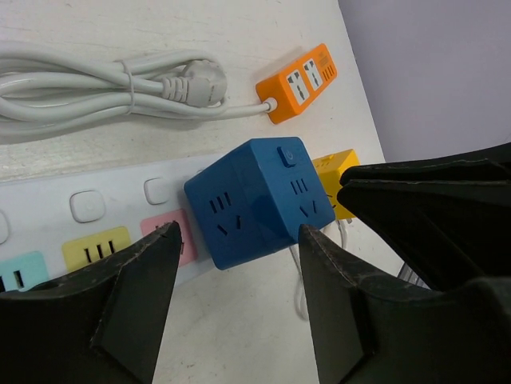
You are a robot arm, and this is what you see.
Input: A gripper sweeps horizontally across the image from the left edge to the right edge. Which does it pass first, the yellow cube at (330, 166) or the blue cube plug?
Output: The blue cube plug
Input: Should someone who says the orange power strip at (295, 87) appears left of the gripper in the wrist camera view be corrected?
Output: Yes
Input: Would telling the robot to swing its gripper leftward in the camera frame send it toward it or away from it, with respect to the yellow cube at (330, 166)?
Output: Away from it
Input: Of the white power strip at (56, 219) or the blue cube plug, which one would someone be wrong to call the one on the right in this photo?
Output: The white power strip
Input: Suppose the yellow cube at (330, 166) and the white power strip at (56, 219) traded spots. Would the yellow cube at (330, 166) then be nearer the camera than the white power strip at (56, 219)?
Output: Yes
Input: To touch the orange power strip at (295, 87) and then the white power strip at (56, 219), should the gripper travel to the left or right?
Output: Left
